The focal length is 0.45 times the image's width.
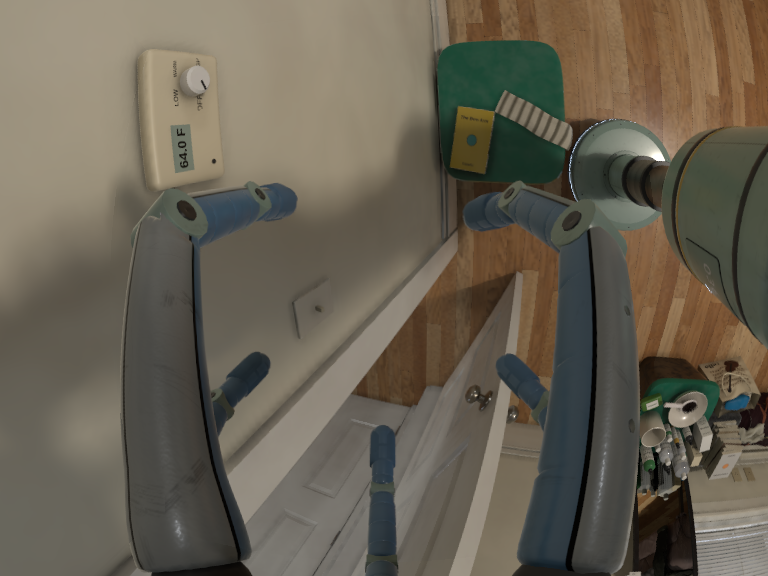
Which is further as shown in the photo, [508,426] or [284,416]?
[508,426]

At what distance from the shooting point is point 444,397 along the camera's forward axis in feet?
5.780

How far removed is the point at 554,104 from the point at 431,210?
613mm

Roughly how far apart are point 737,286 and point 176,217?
48.8 cm

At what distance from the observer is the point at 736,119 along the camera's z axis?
87.8cm

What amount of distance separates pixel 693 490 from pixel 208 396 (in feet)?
7.608

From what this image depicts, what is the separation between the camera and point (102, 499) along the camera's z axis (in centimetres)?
23.4

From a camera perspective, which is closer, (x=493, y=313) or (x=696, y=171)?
(x=696, y=171)

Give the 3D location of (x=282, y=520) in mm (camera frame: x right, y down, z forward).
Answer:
(-500, 1146, 1406)

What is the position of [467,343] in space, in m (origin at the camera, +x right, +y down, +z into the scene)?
(0.461, 0.306, 1.872)

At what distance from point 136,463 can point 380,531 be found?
0.141 metres

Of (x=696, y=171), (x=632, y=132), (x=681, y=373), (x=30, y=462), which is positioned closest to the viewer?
(x=30, y=462)

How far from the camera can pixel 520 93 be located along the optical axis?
3.423ft

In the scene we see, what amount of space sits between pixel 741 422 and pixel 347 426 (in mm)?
2453

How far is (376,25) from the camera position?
0.699m

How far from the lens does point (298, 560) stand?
1.194 meters

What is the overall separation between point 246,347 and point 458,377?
140.2cm

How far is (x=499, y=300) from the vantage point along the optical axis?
1695 mm

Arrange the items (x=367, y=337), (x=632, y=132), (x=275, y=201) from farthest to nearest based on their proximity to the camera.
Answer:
(x=632, y=132) → (x=367, y=337) → (x=275, y=201)

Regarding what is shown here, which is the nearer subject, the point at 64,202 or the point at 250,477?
the point at 64,202

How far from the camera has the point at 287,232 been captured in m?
0.521

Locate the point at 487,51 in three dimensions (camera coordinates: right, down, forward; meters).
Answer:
(0.375, -0.856, 1.023)

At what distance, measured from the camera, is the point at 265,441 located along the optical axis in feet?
1.540
